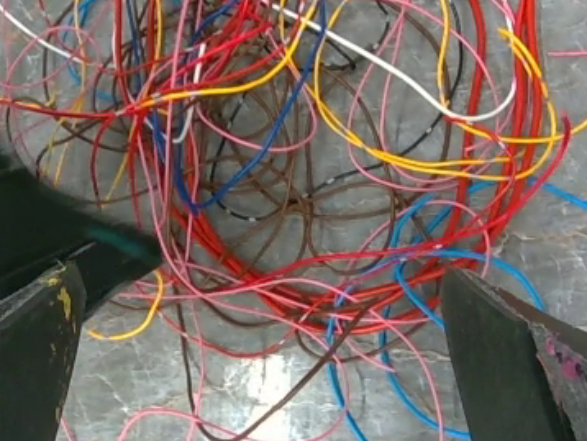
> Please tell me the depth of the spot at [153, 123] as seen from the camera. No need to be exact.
300 mm
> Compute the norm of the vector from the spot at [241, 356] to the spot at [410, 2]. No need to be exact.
175 mm
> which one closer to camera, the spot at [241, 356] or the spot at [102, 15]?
The spot at [241, 356]
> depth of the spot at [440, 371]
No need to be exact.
260 mm
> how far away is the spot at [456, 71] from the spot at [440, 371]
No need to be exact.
126 mm
